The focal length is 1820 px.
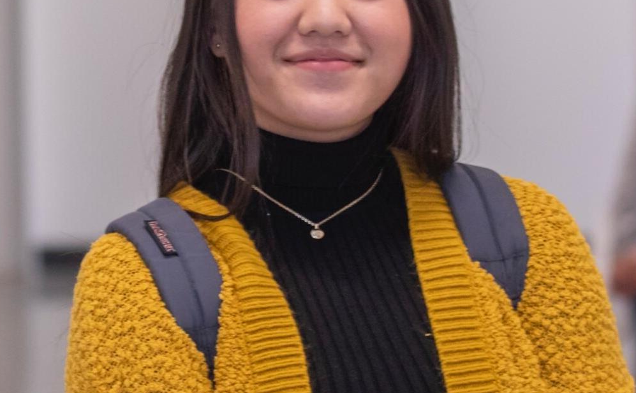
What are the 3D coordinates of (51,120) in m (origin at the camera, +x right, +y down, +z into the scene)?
(-1.74, -0.50, 11.82)

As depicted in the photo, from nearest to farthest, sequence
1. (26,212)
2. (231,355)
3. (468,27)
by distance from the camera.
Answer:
(231,355)
(468,27)
(26,212)

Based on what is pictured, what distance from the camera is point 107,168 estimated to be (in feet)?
39.1

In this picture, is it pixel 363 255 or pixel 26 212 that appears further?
pixel 26 212

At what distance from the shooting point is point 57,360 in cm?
794

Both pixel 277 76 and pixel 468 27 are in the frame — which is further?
pixel 468 27

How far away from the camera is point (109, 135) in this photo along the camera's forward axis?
38.9ft

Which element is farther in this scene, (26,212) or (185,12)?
(26,212)

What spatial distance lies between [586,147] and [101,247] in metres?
10.7

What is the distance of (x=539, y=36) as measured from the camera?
12092mm

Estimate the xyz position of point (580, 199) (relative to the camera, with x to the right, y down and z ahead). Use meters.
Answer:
(1.72, 0.02, 12.01)

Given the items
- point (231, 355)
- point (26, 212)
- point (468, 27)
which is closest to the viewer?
point (231, 355)

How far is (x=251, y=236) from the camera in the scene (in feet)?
5.32

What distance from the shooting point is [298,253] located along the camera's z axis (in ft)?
5.36

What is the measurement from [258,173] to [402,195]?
5.4 inches

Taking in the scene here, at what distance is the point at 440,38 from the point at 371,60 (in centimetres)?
8

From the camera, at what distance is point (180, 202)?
1.63m

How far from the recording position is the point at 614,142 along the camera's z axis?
39.6 feet

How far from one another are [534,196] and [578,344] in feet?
0.50

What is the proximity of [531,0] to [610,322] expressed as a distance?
10540 millimetres

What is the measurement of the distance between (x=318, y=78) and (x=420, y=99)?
0.12m

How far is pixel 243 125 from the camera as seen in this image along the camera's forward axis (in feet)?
5.29

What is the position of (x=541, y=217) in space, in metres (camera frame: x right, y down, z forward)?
(0.20, 0.02, 1.67)
